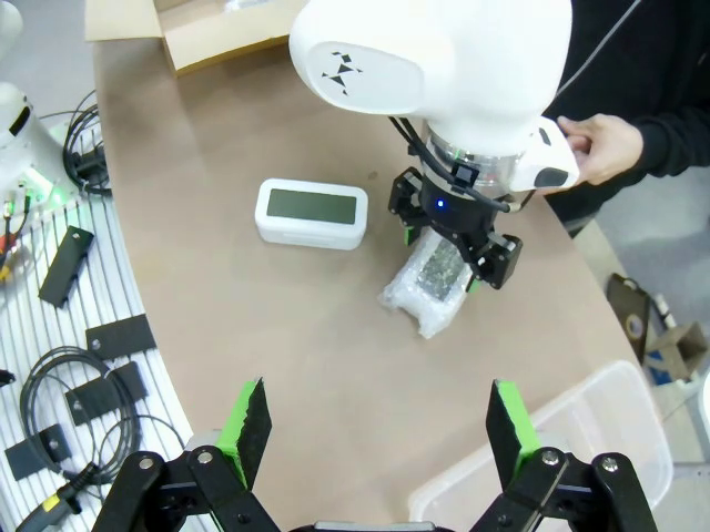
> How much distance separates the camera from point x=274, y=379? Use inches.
17.9 in
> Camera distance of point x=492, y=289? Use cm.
52.4 cm
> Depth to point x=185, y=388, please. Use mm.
437 mm
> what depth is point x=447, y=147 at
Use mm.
268 mm
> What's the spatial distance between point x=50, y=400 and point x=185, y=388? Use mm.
342 mm
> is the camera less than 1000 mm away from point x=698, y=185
no
